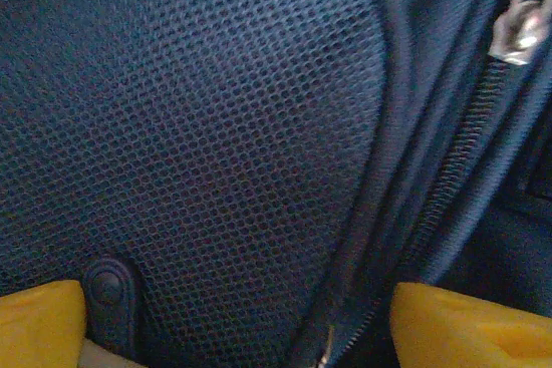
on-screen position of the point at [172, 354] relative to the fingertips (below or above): Below.
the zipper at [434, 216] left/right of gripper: Right.
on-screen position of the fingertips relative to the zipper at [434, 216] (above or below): Below.
